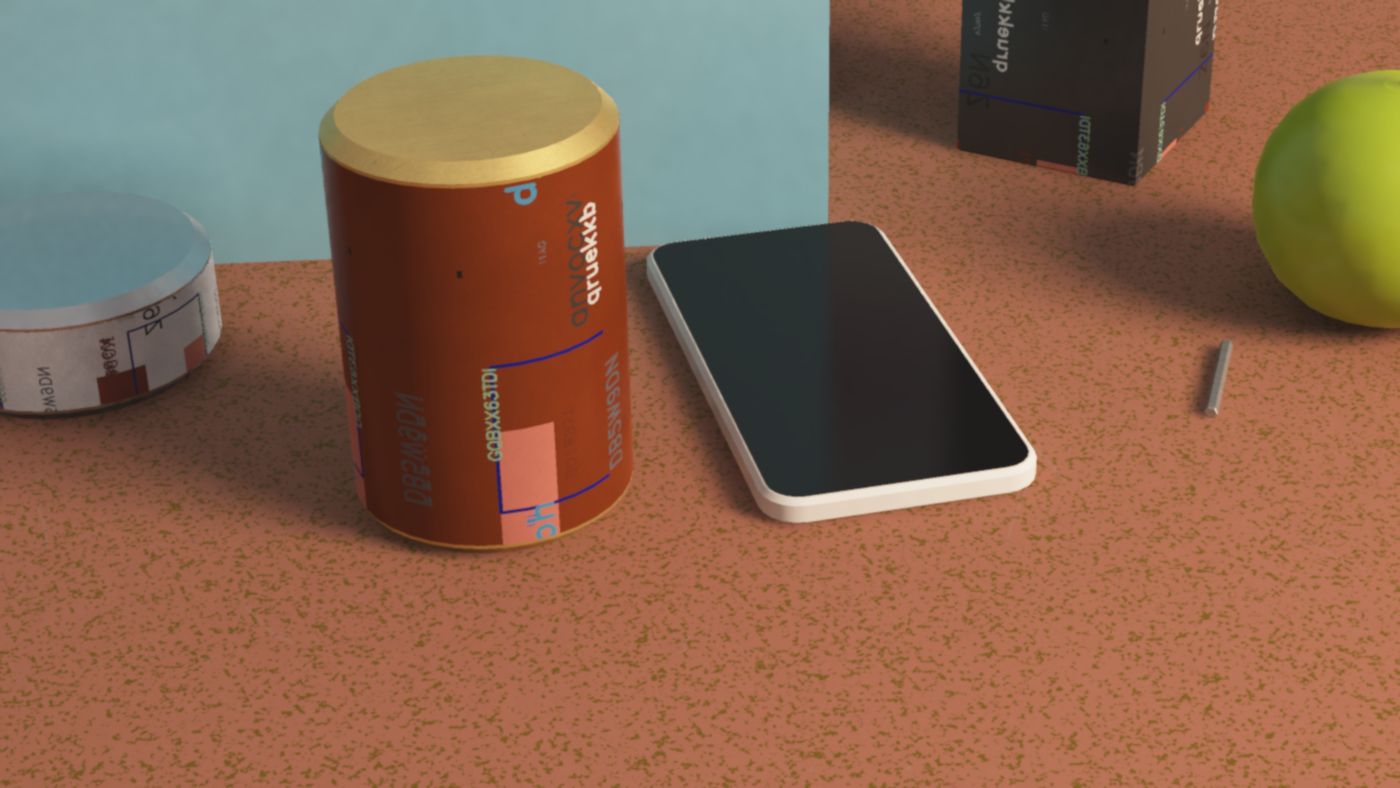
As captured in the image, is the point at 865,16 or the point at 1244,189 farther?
the point at 865,16

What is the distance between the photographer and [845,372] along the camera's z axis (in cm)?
69.4

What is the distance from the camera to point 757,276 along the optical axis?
29.40 inches

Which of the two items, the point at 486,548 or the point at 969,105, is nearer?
the point at 486,548

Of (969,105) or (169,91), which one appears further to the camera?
(969,105)

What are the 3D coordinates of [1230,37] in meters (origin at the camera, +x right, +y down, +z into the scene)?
(0.199, -0.134, 0.928)

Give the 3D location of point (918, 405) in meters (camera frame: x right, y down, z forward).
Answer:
(0.060, 0.003, 0.678)

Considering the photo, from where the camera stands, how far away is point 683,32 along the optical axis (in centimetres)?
75.0

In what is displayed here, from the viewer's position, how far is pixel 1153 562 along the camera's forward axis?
24.54 inches

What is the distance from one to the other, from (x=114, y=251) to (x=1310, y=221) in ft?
1.119

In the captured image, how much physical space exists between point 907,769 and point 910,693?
0.028 metres

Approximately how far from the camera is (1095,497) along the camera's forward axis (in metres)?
0.650

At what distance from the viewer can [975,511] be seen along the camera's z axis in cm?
64.6

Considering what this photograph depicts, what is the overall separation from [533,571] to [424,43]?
0.198 meters

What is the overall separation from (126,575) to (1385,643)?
1.026 feet

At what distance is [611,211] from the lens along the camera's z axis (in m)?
0.607

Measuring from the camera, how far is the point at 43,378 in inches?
27.01

